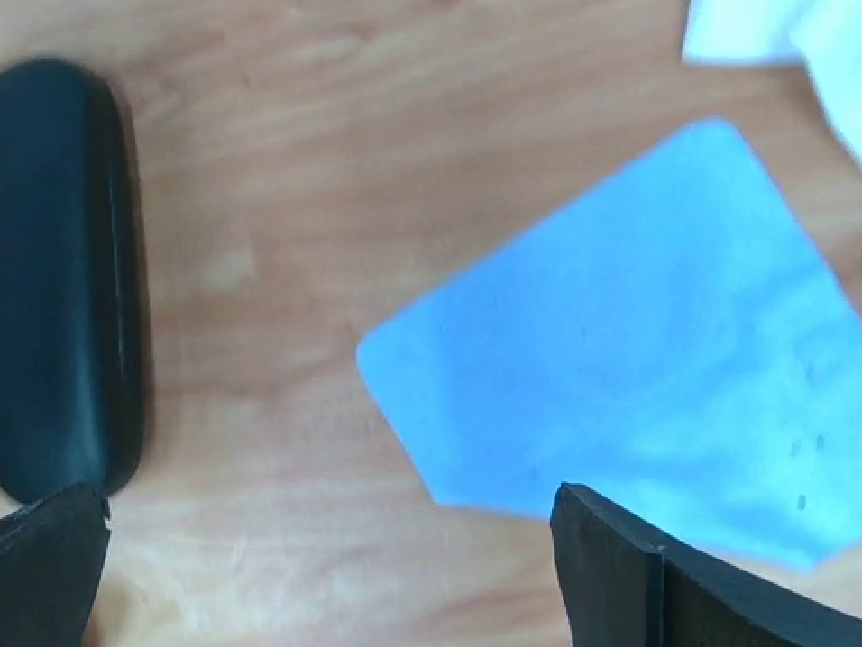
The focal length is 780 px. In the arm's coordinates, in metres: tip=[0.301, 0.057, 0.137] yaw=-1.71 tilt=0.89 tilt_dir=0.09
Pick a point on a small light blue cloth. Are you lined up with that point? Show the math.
Small light blue cloth: pixel (648, 361)
Going straight down, the gripper lands at: (434, 456)
Gap right in the image: about 0.068 m
Gap up in the image: about 0.032 m
Image right, in the arm's axes = (cos(yaw), sin(yaw)) = (cos(-1.71), sin(-1.71)) = (-0.139, -0.990)
Image up, in the arm's axes = (-sin(yaw), cos(yaw)) = (0.990, -0.139)
Move = gap right * image right + gap up * image up = 0.068 * (-0.139, -0.990) + 0.032 * (0.990, -0.139) = (0.022, -0.072) m
Target = tip + move = (0.301, 0.057) + (0.022, -0.072) = (0.323, -0.015) m
Length of the move = sqrt(0.022^2 + (-0.072)^2) = 0.075 m
Lined up (within 0.02 m)? 0.075 >= 0.02, so no
